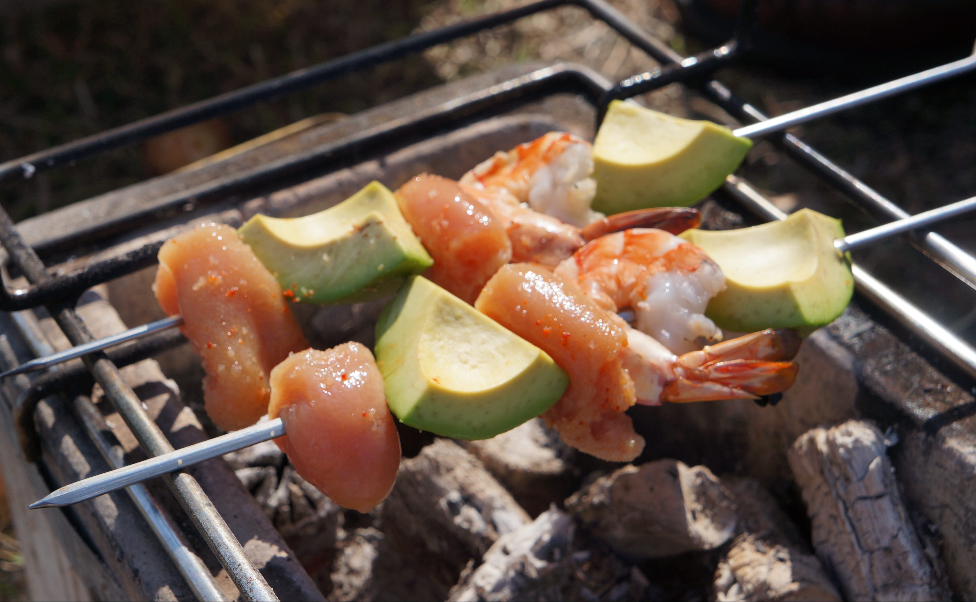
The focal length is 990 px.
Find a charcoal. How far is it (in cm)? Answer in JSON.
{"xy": [656, 510], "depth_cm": 30.6}
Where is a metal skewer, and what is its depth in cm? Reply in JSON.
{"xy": [161, 465], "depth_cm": 24.7}
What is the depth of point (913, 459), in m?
0.285
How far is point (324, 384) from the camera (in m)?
0.263
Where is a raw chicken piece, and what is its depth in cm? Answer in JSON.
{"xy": [227, 319], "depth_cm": 28.2}
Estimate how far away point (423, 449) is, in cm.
34.5
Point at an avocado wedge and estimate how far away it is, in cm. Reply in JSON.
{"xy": [341, 248], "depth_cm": 28.6}
